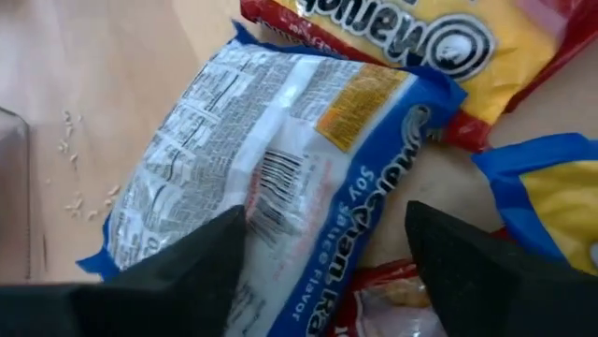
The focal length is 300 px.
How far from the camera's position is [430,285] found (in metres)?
0.091

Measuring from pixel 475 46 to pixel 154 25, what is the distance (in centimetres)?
18.7

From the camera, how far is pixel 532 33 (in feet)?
0.299

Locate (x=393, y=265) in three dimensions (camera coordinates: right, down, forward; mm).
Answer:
(35, 36, 110)

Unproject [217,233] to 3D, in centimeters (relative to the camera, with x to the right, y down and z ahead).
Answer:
(-2.1, 1.7, 7.9)

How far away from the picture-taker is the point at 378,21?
0.109 m

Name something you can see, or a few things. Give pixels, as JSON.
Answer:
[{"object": "blue soy-sauce Maruchan packet", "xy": [279, 160]}]

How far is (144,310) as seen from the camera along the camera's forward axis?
46mm

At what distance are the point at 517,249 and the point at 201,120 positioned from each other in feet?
0.361

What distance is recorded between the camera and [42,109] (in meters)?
0.221

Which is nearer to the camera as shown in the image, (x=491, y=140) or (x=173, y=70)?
(x=491, y=140)

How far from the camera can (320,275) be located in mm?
98

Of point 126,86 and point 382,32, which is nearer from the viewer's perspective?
point 382,32

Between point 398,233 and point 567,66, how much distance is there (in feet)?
0.279

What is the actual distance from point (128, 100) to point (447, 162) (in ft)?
0.603

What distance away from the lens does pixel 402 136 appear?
99mm

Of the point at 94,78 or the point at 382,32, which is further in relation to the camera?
the point at 94,78

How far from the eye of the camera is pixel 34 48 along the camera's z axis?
24.4 cm
